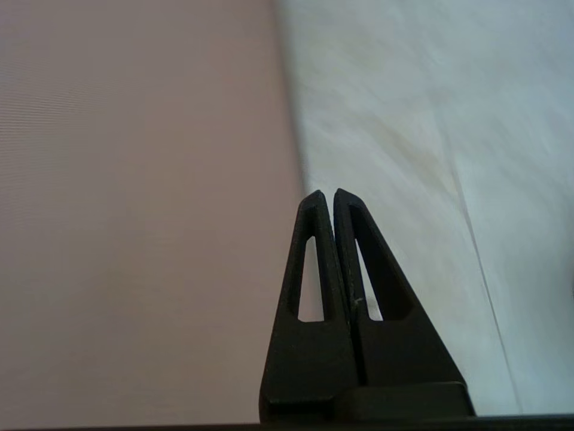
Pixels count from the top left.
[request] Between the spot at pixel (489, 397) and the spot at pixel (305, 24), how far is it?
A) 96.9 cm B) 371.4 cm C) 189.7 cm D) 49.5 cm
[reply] A
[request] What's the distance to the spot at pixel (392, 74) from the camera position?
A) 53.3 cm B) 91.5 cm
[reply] B
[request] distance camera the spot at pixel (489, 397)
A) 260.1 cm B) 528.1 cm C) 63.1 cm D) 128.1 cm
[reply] C
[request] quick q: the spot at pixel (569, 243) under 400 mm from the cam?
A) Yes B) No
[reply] B
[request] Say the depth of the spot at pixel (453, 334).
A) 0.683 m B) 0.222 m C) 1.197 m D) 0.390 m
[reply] A
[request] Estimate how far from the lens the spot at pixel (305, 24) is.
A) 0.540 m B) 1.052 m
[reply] B
